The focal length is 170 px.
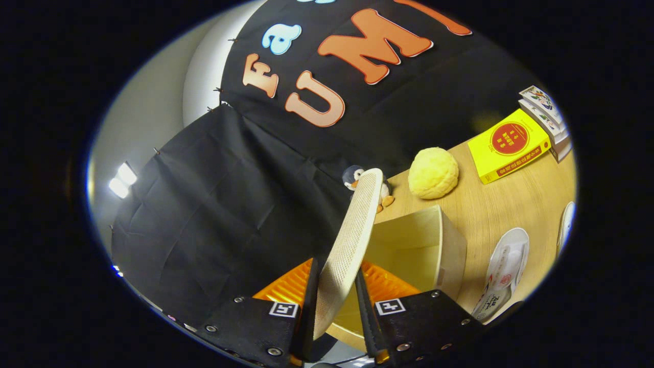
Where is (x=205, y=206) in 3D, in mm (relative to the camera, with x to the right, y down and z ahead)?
(-776, 109, 816)

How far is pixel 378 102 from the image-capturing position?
58.6 centimetres

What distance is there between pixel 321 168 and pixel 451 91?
933 mm

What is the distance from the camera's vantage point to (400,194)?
2.054ft

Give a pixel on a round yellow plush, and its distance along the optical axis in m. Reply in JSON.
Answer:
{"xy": [433, 172], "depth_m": 0.386}

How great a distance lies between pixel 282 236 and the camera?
3.175 feet

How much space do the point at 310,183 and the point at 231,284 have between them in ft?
3.075

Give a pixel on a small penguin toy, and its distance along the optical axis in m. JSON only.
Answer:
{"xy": [353, 177], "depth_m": 0.610}

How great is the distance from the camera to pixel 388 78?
1.541ft

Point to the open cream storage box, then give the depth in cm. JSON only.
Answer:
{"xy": [450, 245], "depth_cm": 20.2}

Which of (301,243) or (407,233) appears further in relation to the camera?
(301,243)

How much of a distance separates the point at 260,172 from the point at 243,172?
0.122 metres

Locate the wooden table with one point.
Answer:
(511, 204)

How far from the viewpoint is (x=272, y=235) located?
3.099 feet

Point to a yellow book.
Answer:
(508,145)

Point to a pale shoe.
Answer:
[353, 234]

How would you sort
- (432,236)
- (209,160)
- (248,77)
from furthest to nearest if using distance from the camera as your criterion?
(209,160) → (248,77) → (432,236)

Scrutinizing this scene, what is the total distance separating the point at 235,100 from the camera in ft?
3.036

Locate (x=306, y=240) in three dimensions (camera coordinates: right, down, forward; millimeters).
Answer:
(-161, 373, 1032)

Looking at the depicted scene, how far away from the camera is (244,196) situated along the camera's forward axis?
3.109ft

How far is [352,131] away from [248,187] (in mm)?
730

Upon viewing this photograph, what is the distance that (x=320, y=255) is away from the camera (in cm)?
103.9
